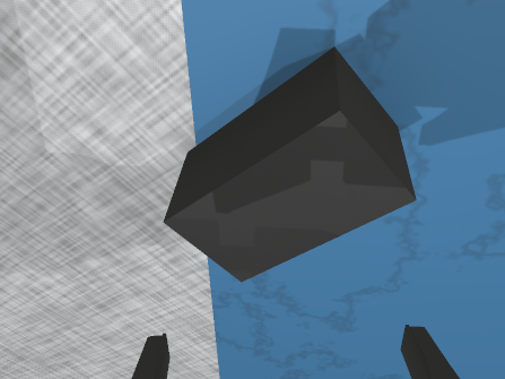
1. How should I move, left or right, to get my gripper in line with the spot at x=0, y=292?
left
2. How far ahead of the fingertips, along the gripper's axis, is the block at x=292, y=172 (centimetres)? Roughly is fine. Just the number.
4
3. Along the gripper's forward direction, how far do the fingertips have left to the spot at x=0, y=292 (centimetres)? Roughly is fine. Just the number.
14
